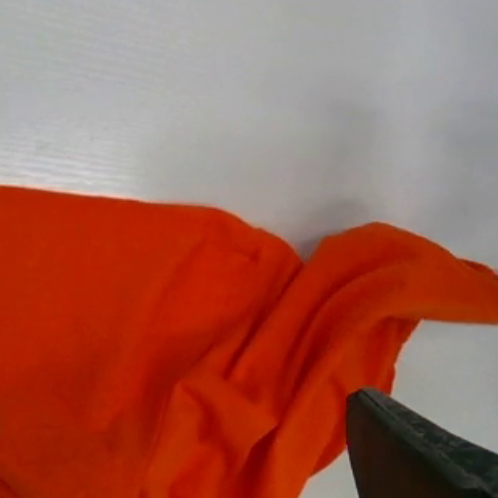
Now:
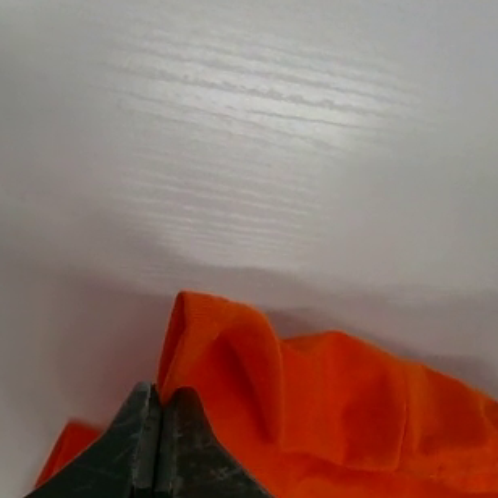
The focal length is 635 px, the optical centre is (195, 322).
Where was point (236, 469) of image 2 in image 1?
on the gripper
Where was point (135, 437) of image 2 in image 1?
on the gripper
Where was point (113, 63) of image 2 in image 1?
out of view
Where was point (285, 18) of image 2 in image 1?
out of view
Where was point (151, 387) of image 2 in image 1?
on the gripper
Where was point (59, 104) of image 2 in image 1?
out of view
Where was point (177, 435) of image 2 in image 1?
on the gripper
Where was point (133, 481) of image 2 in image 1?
on the gripper
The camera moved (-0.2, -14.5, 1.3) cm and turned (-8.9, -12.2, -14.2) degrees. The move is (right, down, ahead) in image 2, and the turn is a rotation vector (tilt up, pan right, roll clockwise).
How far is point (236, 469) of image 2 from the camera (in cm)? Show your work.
Match in image 1: it moves with the camera, so can't triangulate
Depth by eye ≈ 9.2 cm
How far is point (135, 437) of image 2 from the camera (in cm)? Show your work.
Match in image 1: it moves with the camera, so can't triangulate
Depth by eye ≈ 10.5 cm
